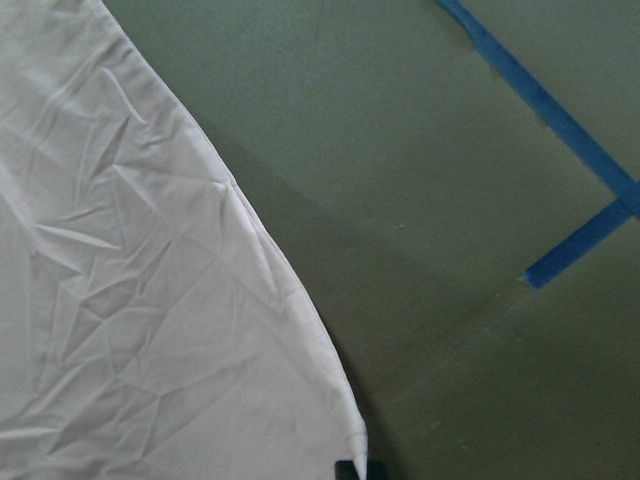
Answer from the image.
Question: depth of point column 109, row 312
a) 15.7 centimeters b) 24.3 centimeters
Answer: b

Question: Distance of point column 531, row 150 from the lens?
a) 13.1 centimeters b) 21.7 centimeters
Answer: b

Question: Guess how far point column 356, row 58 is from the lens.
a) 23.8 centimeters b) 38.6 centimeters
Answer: a

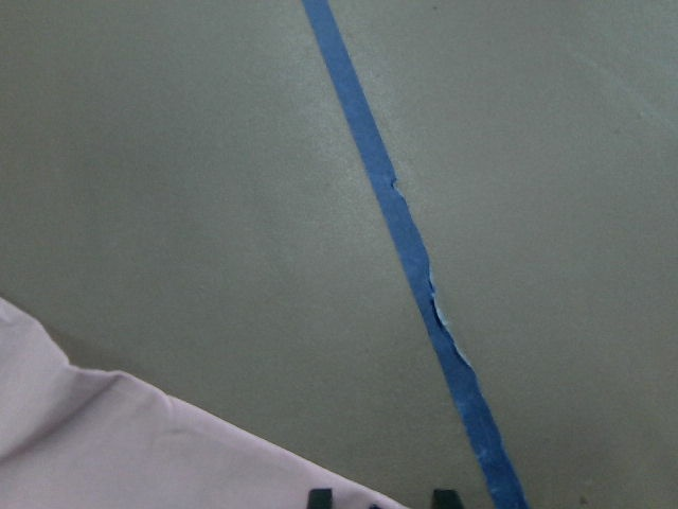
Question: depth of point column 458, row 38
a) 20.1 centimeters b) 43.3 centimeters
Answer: a

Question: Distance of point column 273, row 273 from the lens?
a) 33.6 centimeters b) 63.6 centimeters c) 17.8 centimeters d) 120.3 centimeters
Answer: c

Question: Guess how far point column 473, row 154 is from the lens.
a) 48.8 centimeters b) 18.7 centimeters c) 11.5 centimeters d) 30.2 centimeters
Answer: b

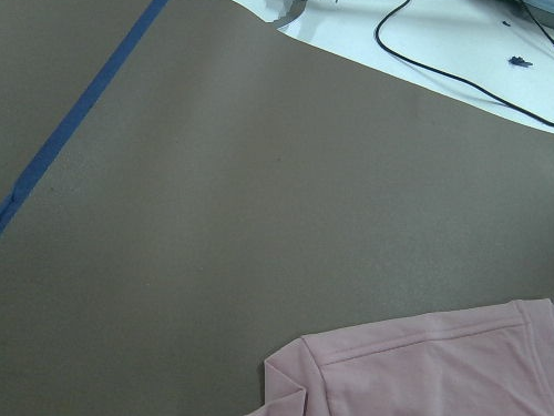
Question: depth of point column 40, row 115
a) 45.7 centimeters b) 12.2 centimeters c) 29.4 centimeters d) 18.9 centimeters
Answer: c

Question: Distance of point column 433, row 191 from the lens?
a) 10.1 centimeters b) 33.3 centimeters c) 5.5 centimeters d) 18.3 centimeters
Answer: b

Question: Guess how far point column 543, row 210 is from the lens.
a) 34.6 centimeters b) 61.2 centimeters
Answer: a

